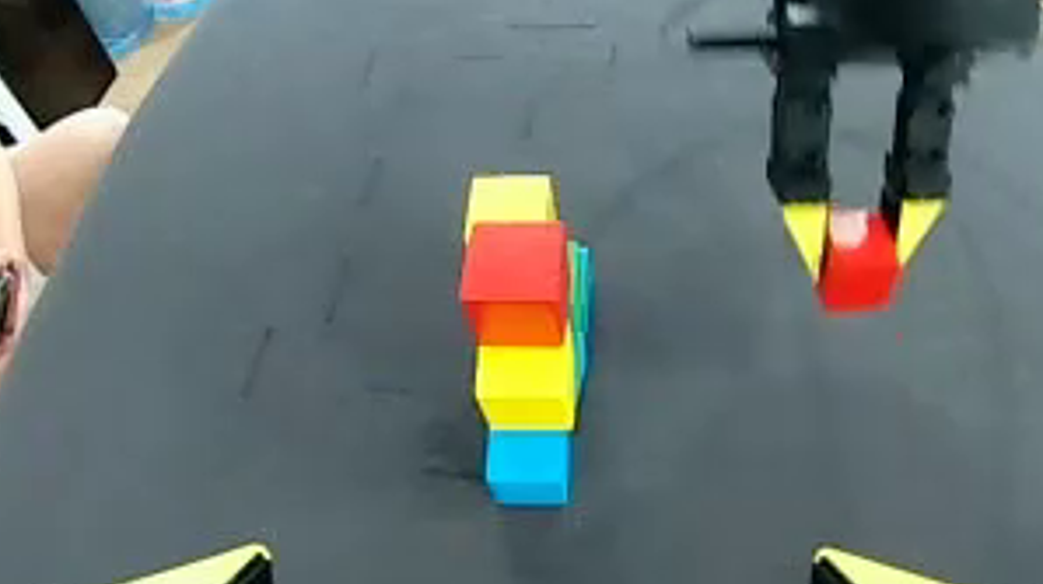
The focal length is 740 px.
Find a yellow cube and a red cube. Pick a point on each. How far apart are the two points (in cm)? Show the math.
Yellow cube: at (523, 382), depth ≈ 23.8 cm
Red cube: at (516, 292), depth ≈ 22.2 cm
Offset in the image plane ≈ 3.0 cm
Depth offset = 23.8 - 22.2 = 1.6 cm
Distance = sqrt(offset in the image plane^2 + depth offset^2) = sqrt(3.0^2 + 1.6^2) = 3.4 cm
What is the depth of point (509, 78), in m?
0.45
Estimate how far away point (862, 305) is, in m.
0.29
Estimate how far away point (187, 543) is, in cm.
30.4
